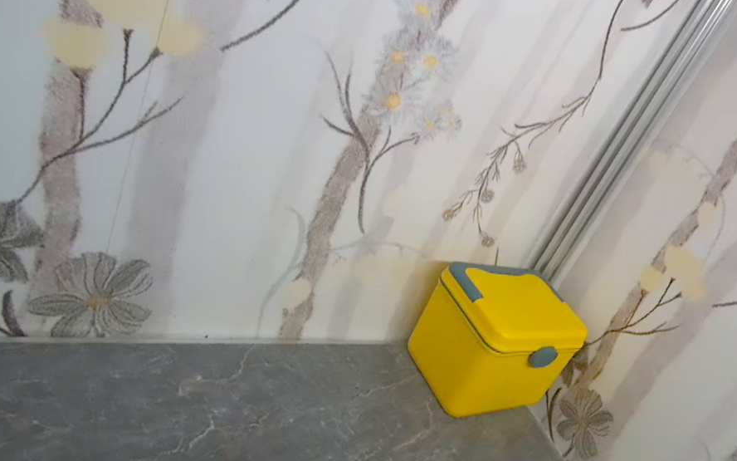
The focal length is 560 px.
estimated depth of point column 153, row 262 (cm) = 67.3
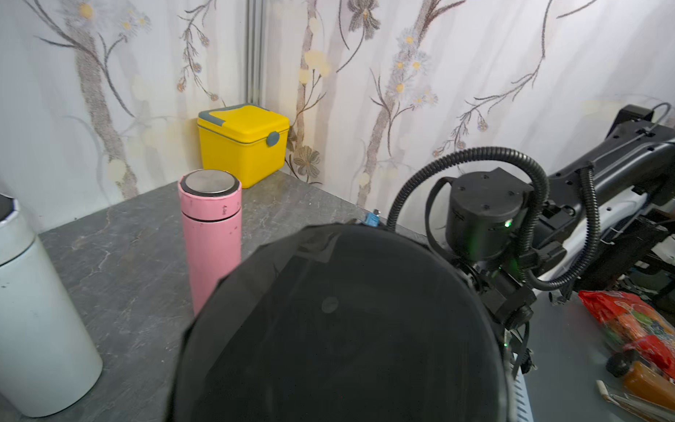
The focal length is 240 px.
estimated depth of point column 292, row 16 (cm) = 66.8
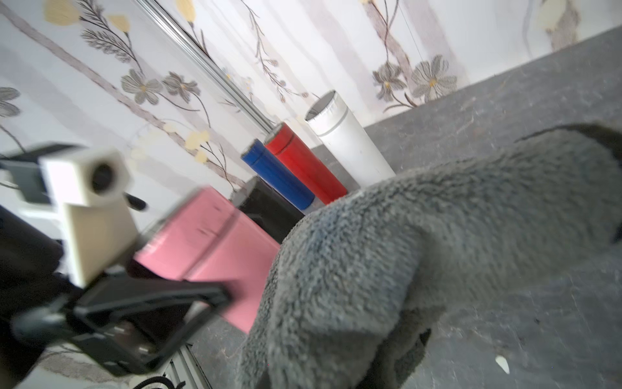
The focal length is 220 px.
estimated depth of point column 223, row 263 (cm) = 14.7
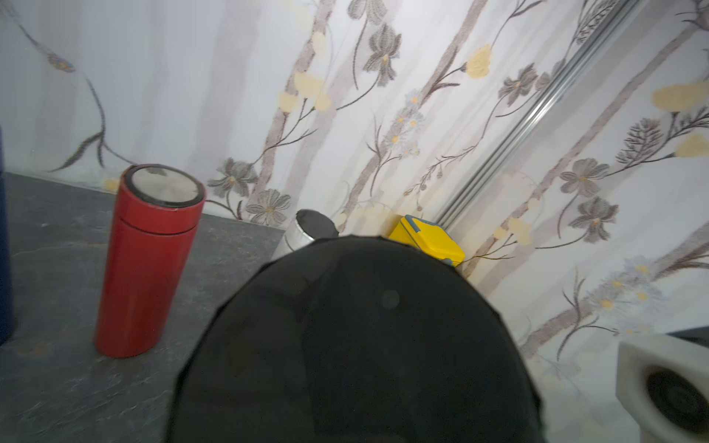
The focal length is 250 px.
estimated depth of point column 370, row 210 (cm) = 77.0
